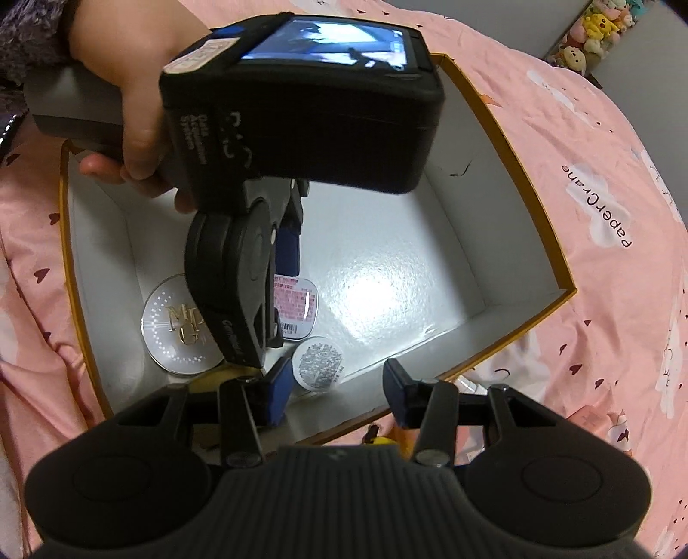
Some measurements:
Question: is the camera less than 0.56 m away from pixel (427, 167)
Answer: yes

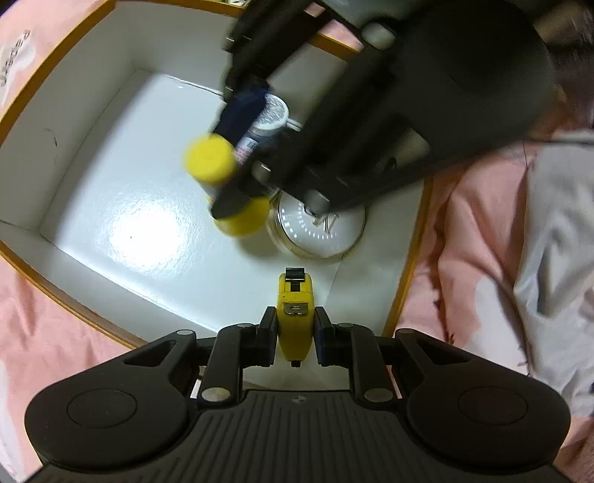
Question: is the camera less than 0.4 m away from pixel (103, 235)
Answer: yes

